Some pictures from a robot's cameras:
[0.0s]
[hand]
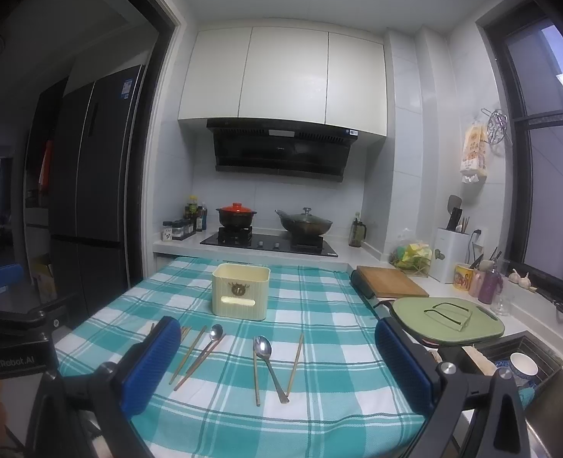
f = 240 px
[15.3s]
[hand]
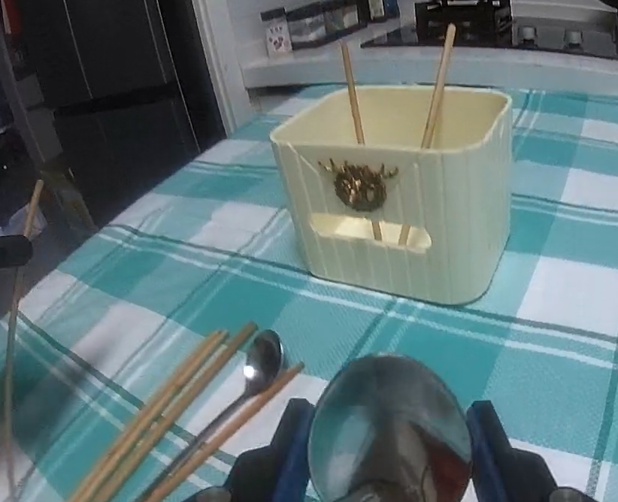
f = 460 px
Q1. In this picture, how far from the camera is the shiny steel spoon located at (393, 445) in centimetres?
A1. 10.0 cm.

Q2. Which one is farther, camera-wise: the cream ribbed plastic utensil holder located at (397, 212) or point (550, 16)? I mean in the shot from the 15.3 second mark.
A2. Point (550, 16).

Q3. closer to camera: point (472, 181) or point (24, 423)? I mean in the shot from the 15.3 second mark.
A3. Point (472, 181).

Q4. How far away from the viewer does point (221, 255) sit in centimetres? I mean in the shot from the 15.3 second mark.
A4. 45.5 cm.

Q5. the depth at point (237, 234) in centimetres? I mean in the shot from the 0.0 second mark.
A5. 139.1 cm.

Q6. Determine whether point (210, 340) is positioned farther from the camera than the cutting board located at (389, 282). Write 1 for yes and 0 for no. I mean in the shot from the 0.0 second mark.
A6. 0

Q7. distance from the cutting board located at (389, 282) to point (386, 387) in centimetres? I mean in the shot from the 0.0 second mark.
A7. 50.7 cm.

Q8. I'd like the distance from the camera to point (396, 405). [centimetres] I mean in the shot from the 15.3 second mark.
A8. 10.7 cm.

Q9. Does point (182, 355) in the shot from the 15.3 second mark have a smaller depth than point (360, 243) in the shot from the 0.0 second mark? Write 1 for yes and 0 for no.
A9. 1

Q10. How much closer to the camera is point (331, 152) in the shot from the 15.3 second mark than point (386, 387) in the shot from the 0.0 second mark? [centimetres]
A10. 6.9 cm.

